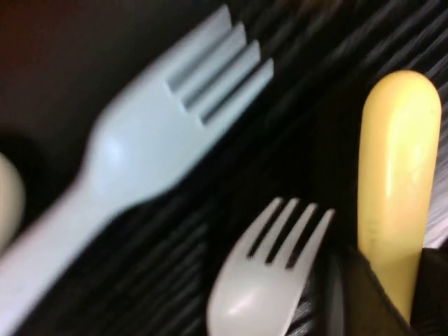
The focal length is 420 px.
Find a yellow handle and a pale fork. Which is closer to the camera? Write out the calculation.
Yellow handle: pixel (397, 168), depth ≈ 10.4 cm
Pale fork: pixel (262, 287), depth ≈ 13.2 cm
Depths: 10.4 < 13.2
Answer: yellow handle
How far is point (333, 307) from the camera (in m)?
0.104
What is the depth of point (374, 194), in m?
0.107
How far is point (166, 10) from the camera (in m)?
0.131
